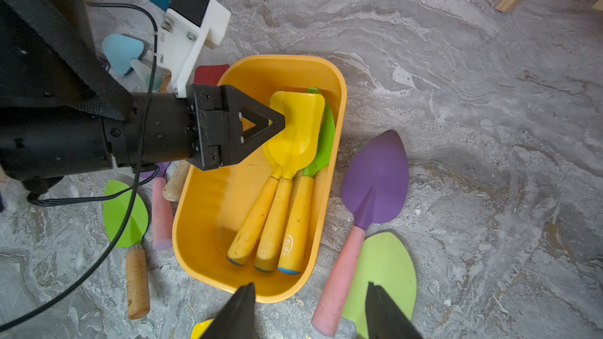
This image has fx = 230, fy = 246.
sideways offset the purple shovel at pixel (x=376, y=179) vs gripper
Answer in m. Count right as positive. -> +0.074
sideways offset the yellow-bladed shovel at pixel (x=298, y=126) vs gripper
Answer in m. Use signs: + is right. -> -0.019
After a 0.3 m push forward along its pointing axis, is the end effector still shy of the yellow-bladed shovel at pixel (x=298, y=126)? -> nope
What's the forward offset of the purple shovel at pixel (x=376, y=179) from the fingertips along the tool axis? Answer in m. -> 0.173
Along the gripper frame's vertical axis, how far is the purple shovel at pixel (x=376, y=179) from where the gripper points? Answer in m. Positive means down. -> +0.043
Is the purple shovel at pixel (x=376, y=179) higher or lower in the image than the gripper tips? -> higher
